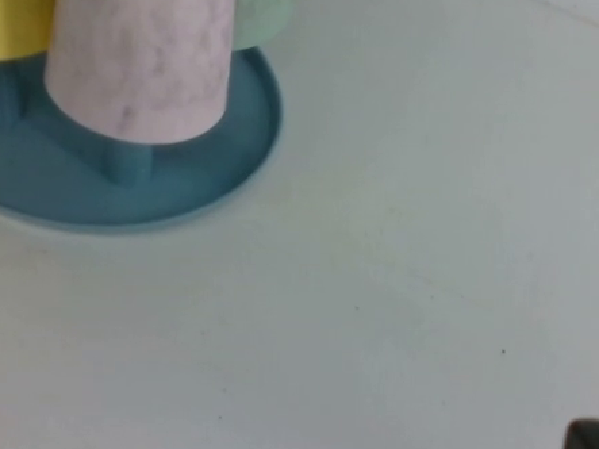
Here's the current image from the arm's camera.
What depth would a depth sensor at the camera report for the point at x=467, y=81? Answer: about 509 millimetres
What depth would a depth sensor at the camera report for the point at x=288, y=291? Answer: about 380 millimetres
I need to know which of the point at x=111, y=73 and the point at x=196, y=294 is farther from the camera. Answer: the point at x=196, y=294
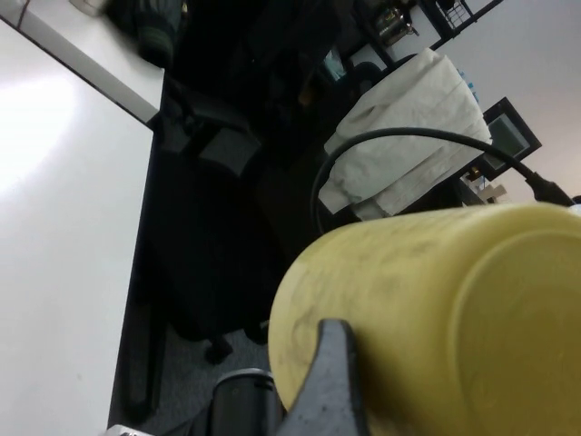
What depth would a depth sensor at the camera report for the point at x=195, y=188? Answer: about 1315 millimetres
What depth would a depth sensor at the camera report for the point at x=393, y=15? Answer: about 2599 millimetres
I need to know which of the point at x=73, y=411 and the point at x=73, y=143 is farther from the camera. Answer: the point at x=73, y=143
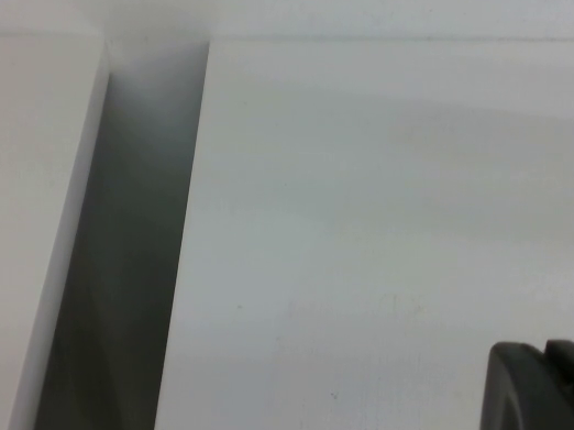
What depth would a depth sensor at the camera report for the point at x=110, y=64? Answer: about 597 millimetres
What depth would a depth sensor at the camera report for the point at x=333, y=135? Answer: about 463 millimetres
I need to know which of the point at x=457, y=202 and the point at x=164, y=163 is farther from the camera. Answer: the point at x=164, y=163
